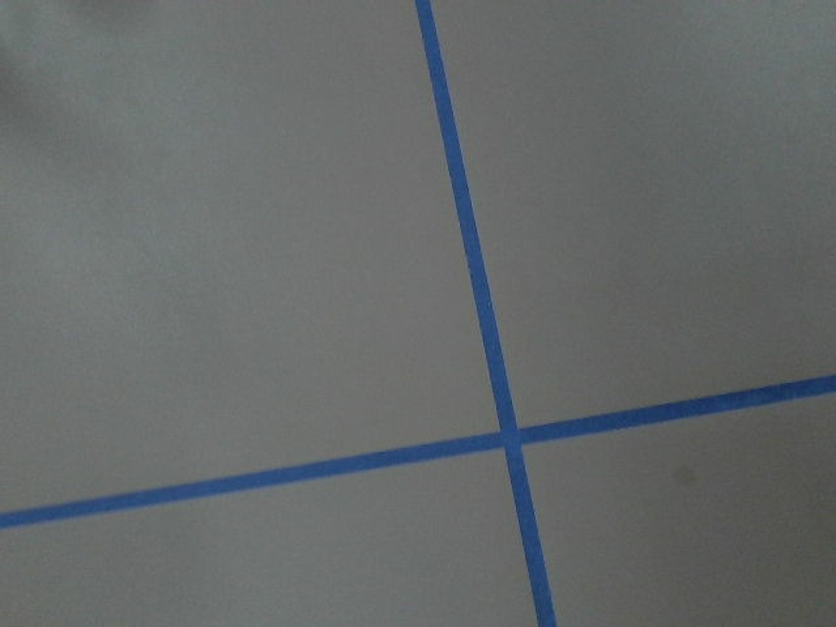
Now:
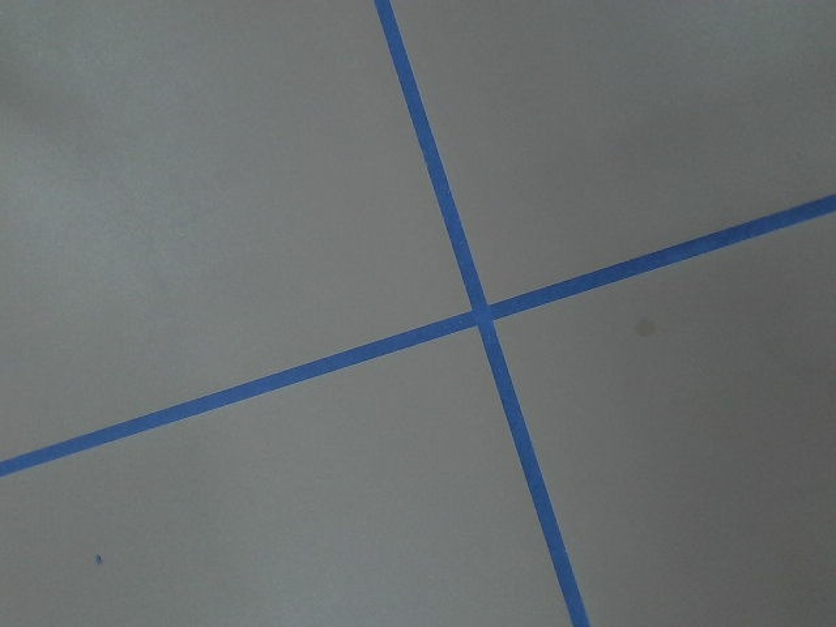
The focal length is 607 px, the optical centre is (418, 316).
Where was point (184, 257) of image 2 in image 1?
[196, 249]
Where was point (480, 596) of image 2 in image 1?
out of view
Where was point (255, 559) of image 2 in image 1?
[223, 584]
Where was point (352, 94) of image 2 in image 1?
[404, 104]
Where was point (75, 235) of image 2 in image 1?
[79, 205]
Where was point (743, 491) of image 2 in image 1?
[755, 596]
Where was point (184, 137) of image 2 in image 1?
[215, 119]
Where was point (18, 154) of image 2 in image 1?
[31, 106]
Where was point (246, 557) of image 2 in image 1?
[214, 580]
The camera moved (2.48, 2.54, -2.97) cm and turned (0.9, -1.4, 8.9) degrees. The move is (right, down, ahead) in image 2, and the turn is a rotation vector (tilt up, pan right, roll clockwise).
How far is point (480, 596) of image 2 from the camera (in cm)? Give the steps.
In image 1: out of view, so can't triangulate
Depth by eye ≈ 37.8 cm
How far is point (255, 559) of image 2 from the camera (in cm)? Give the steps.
In image 1: (223, 584)
Lens distortion: small
Corrected for the turn = (223, 584) rotated by (-0.9, 1.4, -8.9) degrees = (282, 620)
Parallax in y = 620 − 559 = 61 px
Pixels from centre = 620 − 316 = 304 px
Depth = (focal length × move down − pixels from centre × move ahead) / parallax = (607 × 2.54 − 304 × (-2.97)) / 61 = (1541.78 − (-902.88)) / 61 = 2444.66 / 61 = 40.1 cm
